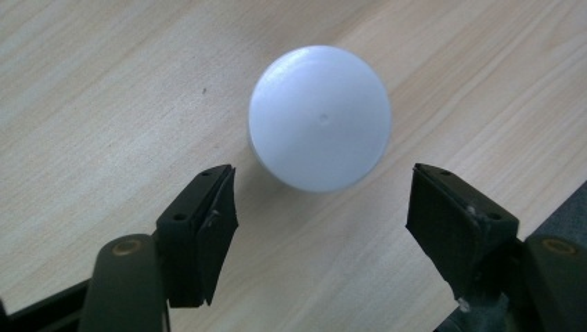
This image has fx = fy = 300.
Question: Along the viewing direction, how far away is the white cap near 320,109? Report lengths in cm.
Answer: 8.1

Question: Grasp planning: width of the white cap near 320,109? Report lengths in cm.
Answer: 3.9

